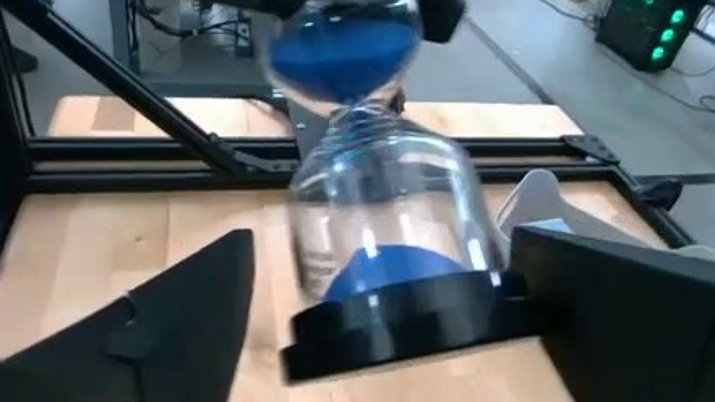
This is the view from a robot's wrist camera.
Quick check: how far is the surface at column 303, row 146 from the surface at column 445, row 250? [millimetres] Around 559 mm
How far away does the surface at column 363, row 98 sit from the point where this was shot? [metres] Around 0.108 m
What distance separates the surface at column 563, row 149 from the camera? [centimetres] Around 74.4 cm
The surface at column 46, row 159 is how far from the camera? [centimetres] Around 55.5 cm
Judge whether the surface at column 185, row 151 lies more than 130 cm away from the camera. No
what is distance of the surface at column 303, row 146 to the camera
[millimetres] Around 633 mm
